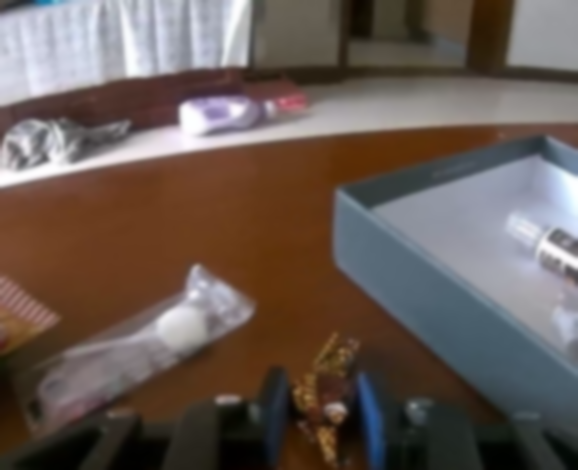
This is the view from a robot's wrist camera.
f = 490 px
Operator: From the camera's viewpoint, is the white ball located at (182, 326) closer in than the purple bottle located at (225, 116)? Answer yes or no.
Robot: yes
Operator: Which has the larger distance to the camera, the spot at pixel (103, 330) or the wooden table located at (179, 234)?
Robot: the wooden table located at (179, 234)
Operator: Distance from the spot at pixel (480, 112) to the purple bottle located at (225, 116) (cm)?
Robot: 121 cm
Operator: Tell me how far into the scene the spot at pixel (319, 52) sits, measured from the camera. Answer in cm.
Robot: 235 cm
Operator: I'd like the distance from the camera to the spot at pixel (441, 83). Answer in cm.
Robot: 258 cm
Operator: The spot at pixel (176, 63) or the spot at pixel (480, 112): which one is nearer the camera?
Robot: the spot at pixel (176, 63)
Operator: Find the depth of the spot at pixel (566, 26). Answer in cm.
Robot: 280 cm
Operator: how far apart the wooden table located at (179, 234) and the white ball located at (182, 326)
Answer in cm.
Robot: 8 cm
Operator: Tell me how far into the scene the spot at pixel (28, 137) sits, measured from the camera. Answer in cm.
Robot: 158 cm
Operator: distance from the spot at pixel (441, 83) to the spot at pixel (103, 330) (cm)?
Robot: 270 cm
